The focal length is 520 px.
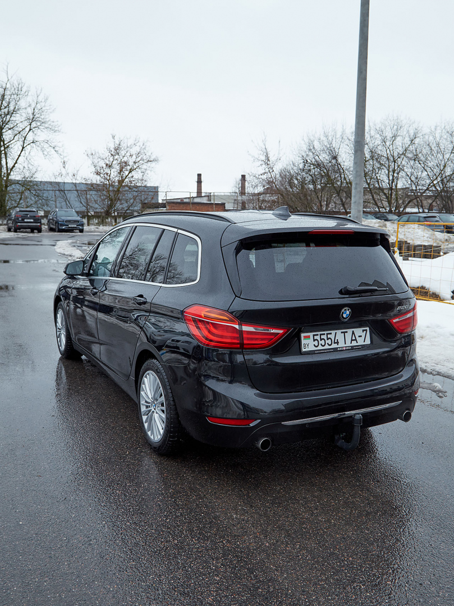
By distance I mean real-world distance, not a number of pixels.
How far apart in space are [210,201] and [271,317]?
4979cm

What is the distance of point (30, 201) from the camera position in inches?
1740

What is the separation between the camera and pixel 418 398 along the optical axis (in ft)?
16.7

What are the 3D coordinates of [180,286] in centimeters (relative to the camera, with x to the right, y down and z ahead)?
(-31, -11, 350)

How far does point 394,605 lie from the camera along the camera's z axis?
90.5 inches

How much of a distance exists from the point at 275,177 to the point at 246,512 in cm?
2786

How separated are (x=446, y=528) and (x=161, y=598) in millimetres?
1626

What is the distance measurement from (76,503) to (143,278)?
5.57ft

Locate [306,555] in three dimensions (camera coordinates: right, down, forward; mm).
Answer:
(405, 1284, 2639)

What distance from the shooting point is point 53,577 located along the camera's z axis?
2451 millimetres

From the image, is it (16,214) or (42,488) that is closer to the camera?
(42,488)

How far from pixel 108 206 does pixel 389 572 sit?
42.7 meters

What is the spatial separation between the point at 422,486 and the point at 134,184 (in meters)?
41.9

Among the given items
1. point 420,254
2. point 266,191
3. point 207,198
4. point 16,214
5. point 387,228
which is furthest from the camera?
point 207,198

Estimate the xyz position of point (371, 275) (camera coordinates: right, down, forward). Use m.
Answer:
(0.96, -0.18, 3.43)

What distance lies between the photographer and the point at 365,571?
2533 mm

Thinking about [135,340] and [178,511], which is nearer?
[178,511]

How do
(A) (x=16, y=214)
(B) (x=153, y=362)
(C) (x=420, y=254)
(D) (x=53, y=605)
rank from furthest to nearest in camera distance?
(A) (x=16, y=214), (C) (x=420, y=254), (B) (x=153, y=362), (D) (x=53, y=605)

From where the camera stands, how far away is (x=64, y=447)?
3850 mm

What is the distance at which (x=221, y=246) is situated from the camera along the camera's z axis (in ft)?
10.7

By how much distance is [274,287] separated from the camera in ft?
10.2

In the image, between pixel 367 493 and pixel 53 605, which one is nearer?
pixel 53 605

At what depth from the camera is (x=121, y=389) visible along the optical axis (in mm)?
5082
